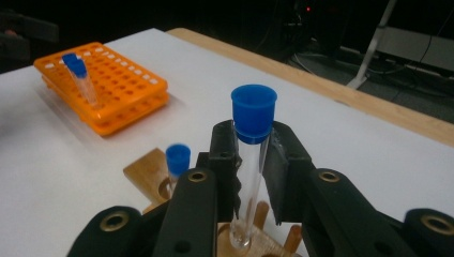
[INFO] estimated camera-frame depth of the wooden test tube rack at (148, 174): 0.187 meters.
